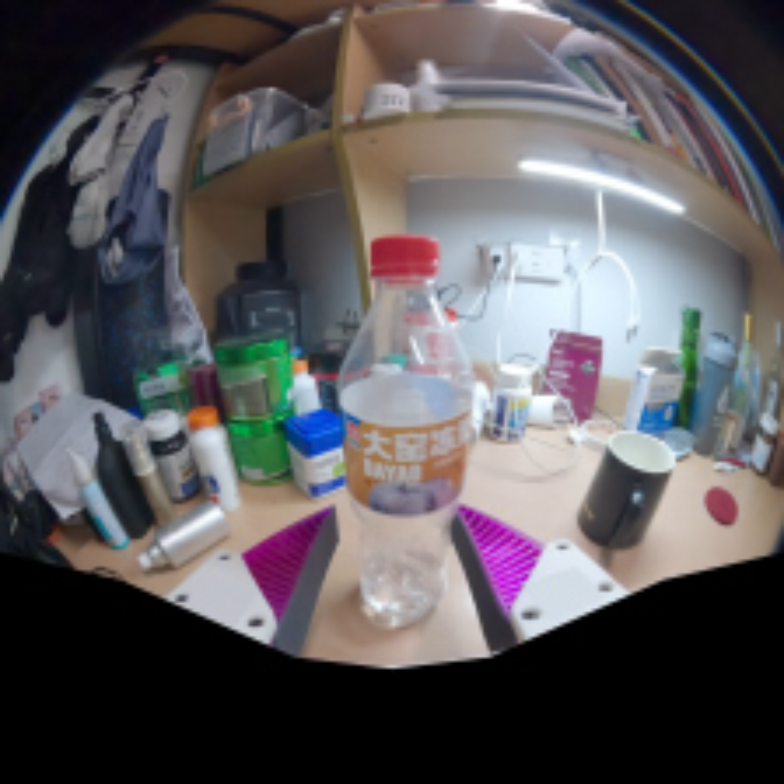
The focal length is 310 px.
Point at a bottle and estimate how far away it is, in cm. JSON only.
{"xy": [411, 432], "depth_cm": 10.8}
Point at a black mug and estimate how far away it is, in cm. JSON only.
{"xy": [635, 470], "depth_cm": 20.1}
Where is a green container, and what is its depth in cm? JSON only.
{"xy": [253, 376], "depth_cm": 30.5}
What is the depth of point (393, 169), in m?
0.475
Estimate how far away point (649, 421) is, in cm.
38.3
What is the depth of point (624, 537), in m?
0.203
